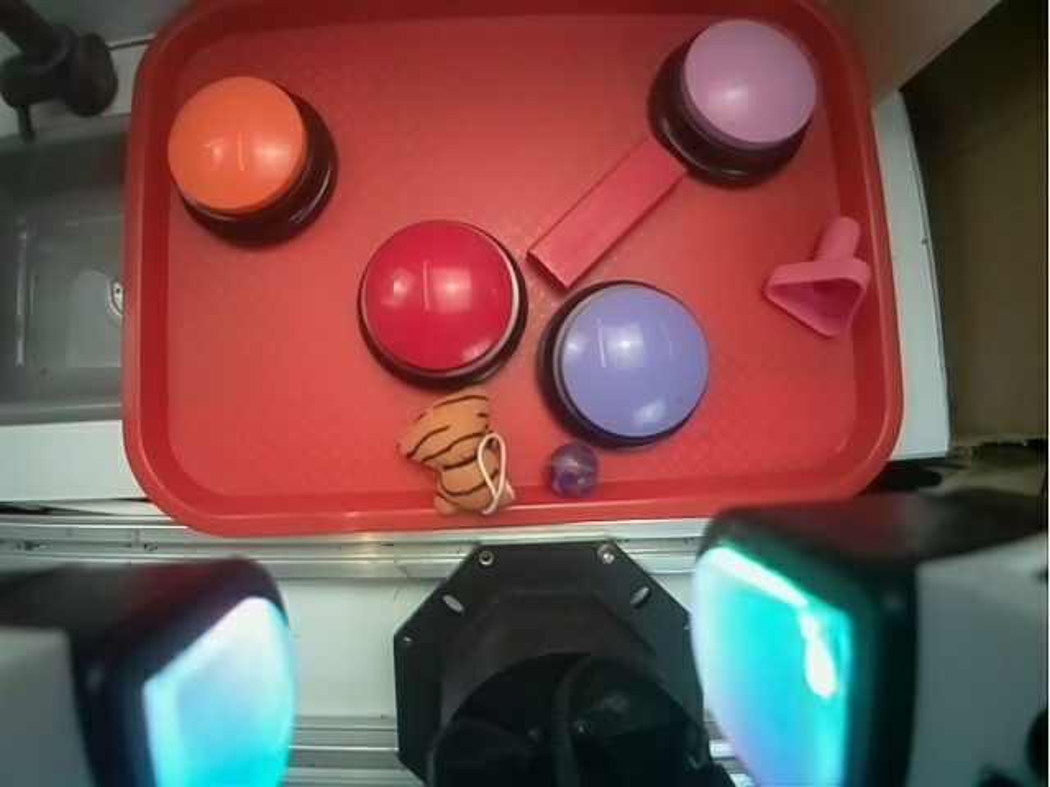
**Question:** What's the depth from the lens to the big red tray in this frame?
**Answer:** 28.9 centimeters

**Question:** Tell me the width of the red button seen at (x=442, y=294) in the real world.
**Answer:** 8.3 centimeters

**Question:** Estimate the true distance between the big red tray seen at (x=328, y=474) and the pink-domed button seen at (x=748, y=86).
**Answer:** 29.4 centimeters

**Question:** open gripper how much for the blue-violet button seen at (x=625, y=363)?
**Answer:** 8.4 centimeters

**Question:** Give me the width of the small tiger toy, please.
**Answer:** 3.9 centimeters

